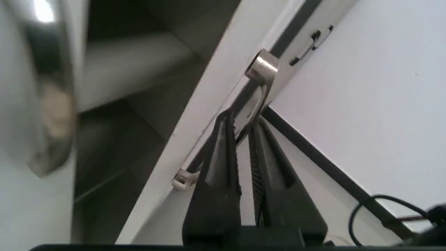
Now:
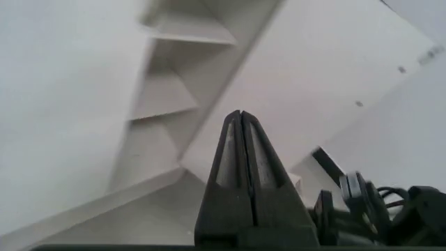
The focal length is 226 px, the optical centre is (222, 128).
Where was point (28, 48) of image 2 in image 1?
out of view
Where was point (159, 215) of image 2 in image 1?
out of view
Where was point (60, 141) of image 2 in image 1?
out of view
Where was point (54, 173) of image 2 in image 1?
out of view
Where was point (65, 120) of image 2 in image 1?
out of view
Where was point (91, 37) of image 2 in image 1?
out of view
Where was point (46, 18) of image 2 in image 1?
out of view
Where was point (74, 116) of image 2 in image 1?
out of view
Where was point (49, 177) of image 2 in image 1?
out of view
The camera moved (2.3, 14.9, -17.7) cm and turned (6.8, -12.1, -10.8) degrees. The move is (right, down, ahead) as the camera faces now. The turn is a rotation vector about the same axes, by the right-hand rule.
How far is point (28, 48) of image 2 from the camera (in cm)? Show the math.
Same point in image 1: out of view, so can't triangulate
Estimated depth ≈ 24.9 cm
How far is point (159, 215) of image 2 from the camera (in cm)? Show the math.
Same point in image 1: out of view, so can't triangulate
Estimated depth ≈ 88.9 cm
